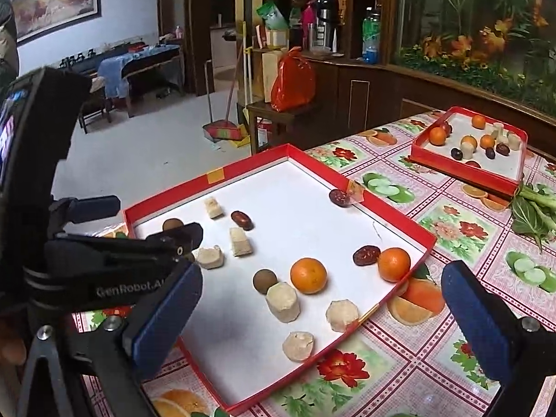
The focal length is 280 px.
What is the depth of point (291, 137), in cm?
133.9
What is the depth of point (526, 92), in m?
0.994
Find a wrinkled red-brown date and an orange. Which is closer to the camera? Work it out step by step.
Wrinkled red-brown date: pixel (365, 256), depth ≈ 27.7 cm
Orange: pixel (307, 273), depth ≈ 23.8 cm
Comparison: 23.8 < 27.7
Closer: orange
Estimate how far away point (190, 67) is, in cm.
327.0
